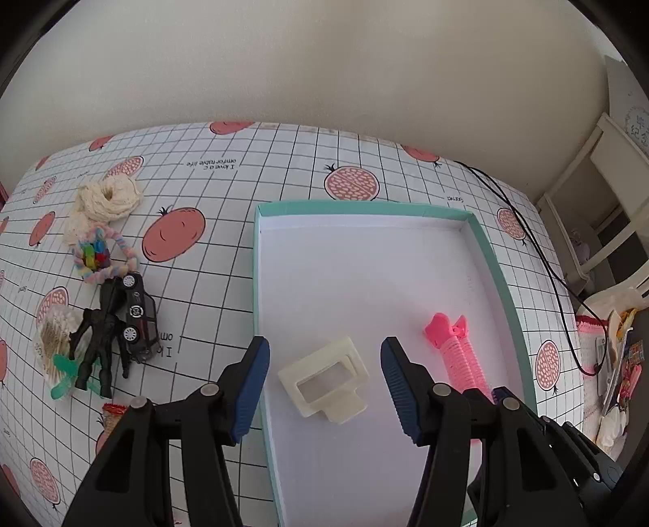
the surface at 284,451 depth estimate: 0.14 m.
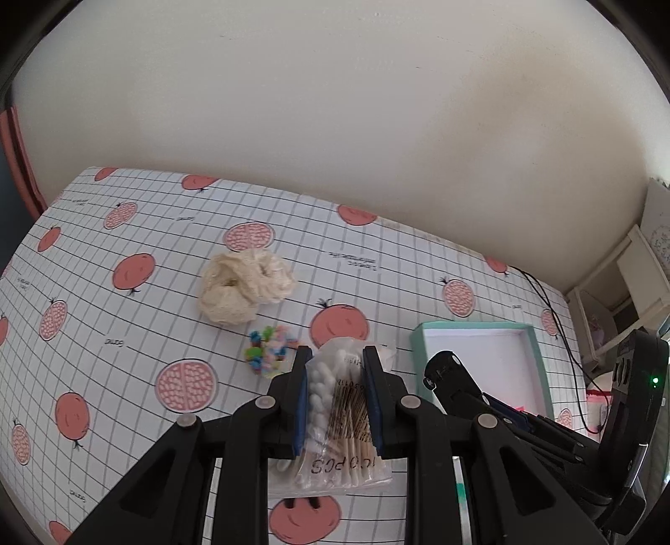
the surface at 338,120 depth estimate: 0.34 m.
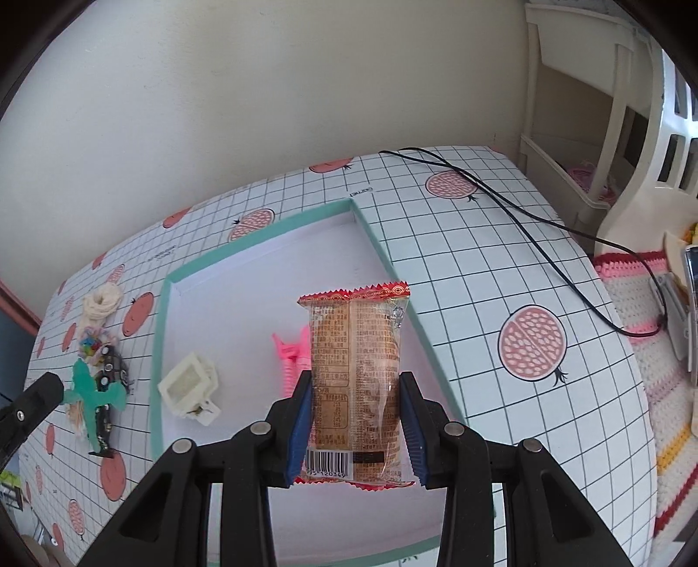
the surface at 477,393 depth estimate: 0.17 m.
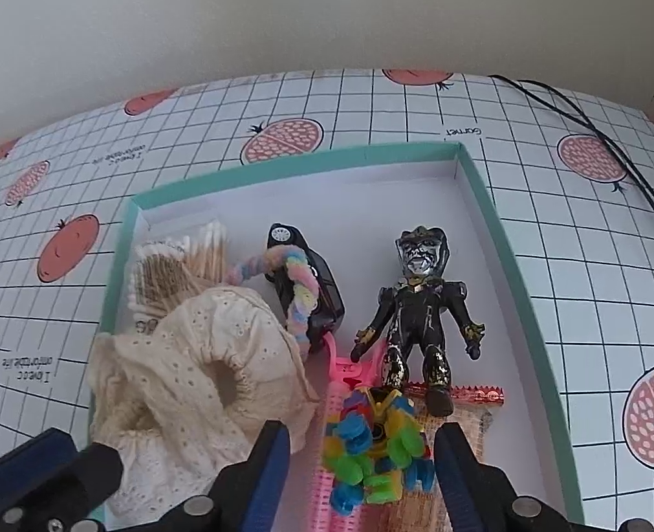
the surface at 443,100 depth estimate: 0.32 m.
